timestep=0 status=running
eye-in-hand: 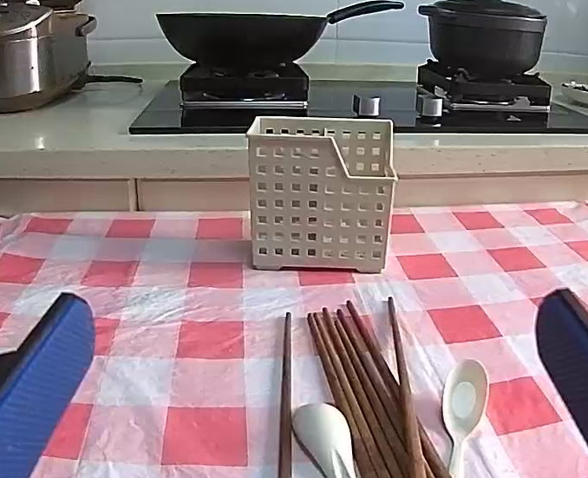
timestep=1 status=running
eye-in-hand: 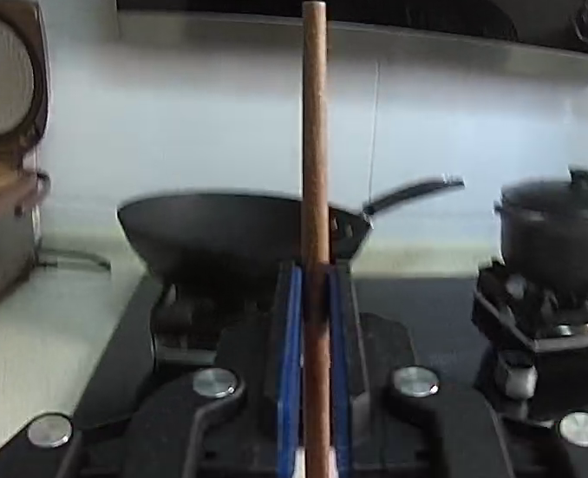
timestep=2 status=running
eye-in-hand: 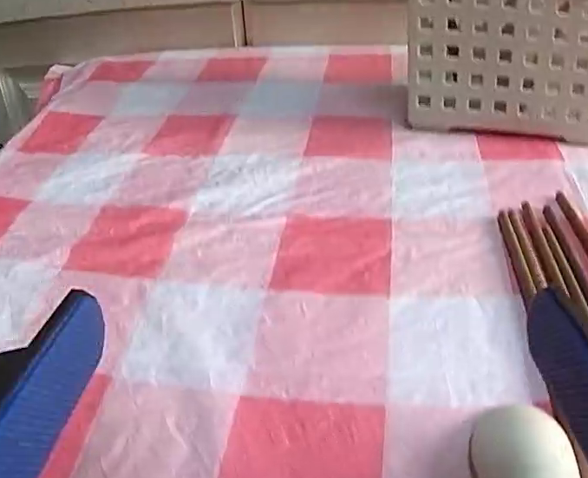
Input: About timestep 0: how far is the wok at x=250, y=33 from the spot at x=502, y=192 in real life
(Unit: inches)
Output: Around 17.8 inches.
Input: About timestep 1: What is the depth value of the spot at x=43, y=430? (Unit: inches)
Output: Around 3.0 inches.
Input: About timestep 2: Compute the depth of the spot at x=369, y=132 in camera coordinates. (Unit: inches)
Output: Around 14.0 inches.
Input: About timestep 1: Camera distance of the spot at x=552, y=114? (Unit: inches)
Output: Around 37.2 inches.
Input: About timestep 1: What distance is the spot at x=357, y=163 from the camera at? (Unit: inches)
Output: Around 36.8 inches.
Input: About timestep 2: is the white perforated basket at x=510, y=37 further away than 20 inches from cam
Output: Nope.
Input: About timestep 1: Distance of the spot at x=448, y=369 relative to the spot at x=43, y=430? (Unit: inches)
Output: Around 22.9 inches.
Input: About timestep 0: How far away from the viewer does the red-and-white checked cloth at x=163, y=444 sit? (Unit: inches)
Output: Around 13.4 inches.
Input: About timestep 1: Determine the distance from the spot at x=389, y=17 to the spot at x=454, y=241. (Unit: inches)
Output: Around 17.7 inches.
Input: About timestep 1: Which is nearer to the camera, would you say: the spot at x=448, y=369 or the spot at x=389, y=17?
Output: The spot at x=448, y=369.
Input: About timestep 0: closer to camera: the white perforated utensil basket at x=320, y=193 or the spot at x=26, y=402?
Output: The spot at x=26, y=402.
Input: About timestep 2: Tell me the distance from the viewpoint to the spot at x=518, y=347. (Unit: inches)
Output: Around 8.3 inches.
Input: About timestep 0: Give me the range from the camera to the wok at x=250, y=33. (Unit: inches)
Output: Around 30.9 inches.
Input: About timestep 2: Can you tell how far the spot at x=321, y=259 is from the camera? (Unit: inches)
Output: Around 10.4 inches.
